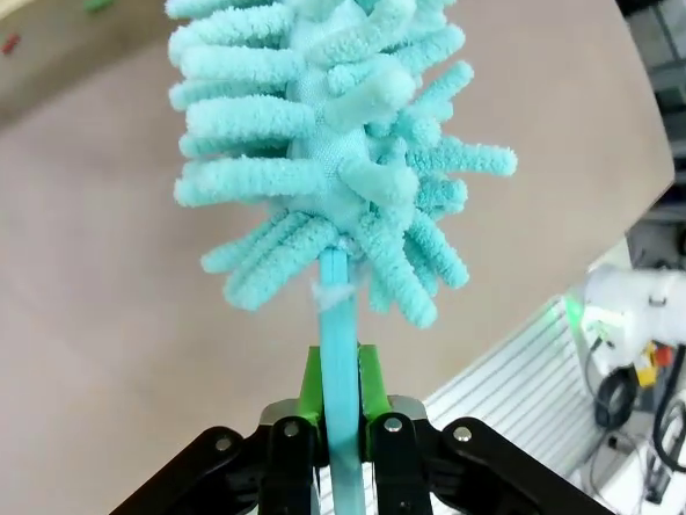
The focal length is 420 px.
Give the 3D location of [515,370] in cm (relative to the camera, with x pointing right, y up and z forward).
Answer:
(28.8, -18.7, 64.7)

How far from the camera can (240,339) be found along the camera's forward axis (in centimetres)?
34.6

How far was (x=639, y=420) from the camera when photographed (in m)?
0.727

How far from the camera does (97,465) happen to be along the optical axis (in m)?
0.299

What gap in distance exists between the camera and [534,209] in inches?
18.15

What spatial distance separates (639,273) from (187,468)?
2.547 feet

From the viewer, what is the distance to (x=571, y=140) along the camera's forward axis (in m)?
0.485

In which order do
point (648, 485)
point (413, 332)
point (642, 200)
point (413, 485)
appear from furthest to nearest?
point (648, 485), point (642, 200), point (413, 332), point (413, 485)

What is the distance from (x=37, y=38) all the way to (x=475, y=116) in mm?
445

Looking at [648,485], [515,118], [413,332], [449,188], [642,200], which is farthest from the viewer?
[648,485]

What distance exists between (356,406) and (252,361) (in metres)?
0.260

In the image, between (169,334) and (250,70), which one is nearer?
(250,70)

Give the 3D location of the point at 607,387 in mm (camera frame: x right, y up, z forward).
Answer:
(559, -270, 735)

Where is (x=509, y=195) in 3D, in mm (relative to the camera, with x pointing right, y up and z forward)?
(187, 71, 445)

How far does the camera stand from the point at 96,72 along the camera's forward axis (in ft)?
0.953

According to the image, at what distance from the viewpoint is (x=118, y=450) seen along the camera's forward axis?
1.007 ft

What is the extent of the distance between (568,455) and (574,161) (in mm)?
608

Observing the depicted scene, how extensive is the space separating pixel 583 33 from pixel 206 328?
0.643 meters

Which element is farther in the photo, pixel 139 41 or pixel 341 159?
pixel 139 41

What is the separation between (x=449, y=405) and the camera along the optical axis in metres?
0.602

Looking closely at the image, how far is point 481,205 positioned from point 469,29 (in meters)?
0.208

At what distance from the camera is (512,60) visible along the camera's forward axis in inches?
17.51
